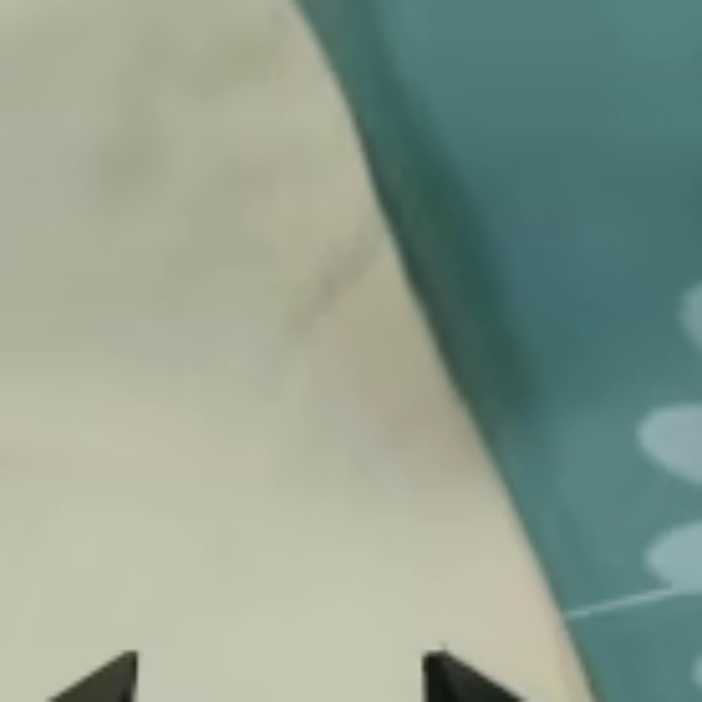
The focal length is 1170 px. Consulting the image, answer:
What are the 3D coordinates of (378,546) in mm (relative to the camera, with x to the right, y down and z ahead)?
(5, 38, 224)

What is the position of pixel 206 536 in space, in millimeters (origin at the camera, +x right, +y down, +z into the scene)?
(-30, 39, 240)

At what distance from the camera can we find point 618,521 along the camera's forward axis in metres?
0.204

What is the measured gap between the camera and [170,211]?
0.726ft

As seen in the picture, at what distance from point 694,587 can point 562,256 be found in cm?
6.2

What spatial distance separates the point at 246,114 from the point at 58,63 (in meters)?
0.040

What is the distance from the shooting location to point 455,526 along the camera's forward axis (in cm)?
21.7

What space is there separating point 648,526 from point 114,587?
0.385ft

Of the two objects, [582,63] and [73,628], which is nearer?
[582,63]

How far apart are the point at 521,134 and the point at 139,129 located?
72 mm

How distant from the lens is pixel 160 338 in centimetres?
23.0

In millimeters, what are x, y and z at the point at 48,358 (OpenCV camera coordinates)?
(-64, 1, 243)

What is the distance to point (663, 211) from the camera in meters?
0.187

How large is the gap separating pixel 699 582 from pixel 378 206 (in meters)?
0.085

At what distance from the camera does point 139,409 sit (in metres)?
0.237

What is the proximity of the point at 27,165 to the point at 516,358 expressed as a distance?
0.339 feet

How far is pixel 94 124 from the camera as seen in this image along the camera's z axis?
0.730 ft

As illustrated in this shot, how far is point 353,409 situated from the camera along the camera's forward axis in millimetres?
218

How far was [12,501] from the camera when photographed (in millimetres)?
258
